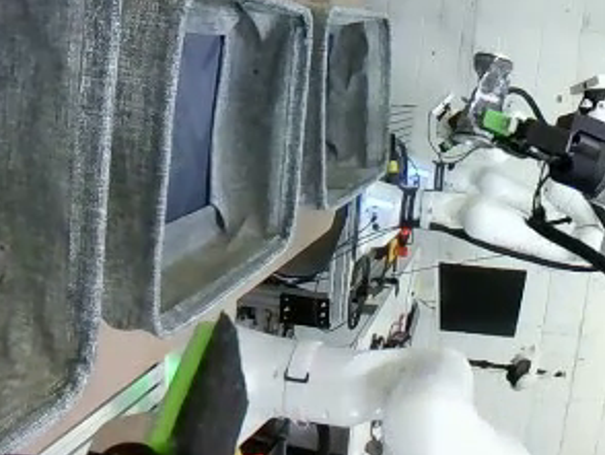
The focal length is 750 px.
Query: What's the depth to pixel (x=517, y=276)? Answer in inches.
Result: 119.3 inches
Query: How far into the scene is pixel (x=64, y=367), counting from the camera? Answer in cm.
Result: 36.2 centimetres
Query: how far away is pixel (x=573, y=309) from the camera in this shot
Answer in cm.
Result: 368.7 centimetres
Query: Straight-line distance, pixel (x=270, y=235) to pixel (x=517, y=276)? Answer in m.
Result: 2.515 metres
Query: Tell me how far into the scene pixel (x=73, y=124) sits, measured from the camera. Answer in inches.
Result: 13.5 inches
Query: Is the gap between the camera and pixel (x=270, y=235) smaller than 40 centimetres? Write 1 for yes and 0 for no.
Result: 0
